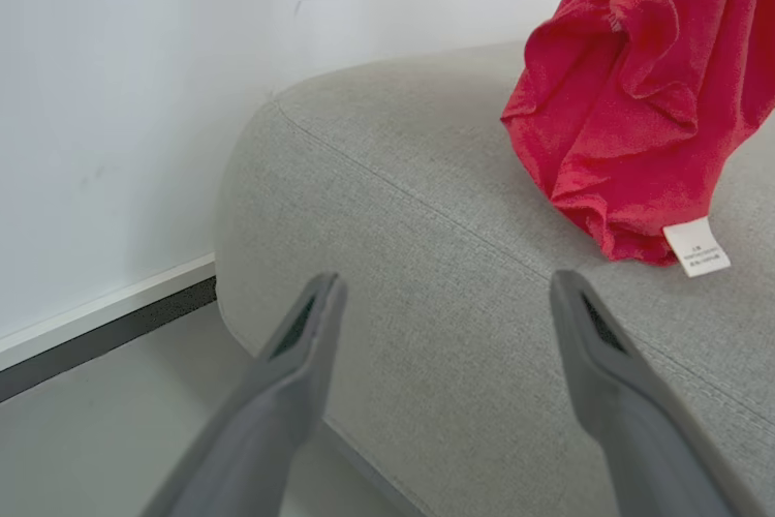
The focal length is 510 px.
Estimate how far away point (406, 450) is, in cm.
36.6
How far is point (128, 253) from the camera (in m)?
0.52
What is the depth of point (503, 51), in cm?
53.9
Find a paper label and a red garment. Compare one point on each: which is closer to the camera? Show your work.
Paper label: pixel (689, 238), depth ≈ 28.1 cm
Red garment: pixel (662, 50), depth ≈ 24.5 cm
Depths: 24.5 < 28.1
Closer: red garment
